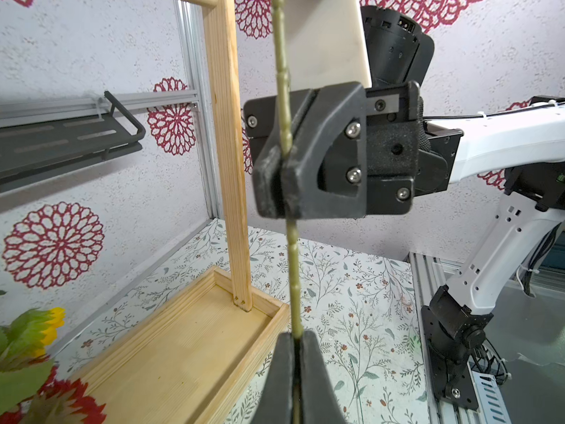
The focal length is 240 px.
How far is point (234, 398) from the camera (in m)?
0.402
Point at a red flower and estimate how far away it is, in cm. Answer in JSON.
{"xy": [54, 242], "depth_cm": 48.4}
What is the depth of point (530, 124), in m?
0.249
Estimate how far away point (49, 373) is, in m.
0.244
